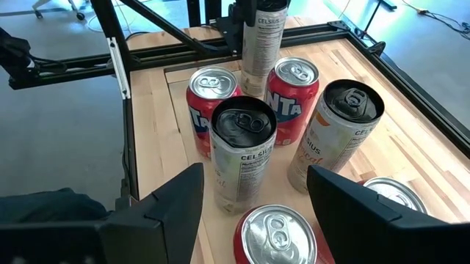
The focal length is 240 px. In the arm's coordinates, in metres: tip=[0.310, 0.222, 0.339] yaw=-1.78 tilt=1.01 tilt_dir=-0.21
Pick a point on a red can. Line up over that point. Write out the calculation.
Red can: at (275, 234)
Where the gripper would land: (253, 225)
Error right in the picture: about 0.016 m
Error up in the picture: about -0.007 m
Picture right, in the arm's axes = (cos(yaw), sin(yaw)) = (cos(-1.78), sin(-1.78)) = (-0.208, -0.978)
Picture up, in the arm's axes = (-sin(yaw), cos(yaw)) = (0.978, -0.208)
Move = error right * picture right + error up * picture up = 0.016 * (-0.208, -0.978) + (-0.007) * (0.978, -0.208) = (-0.010, -0.014) m
Target = tip + move = (0.310, 0.222) + (-0.010, -0.014) = (0.300, 0.208) m
Distance to move = sqrt((-0.010)^2 + (-0.014)^2) = 0.017 m
Lined up before moving (within 0.02 m)? 0.017 < 0.02, so yes
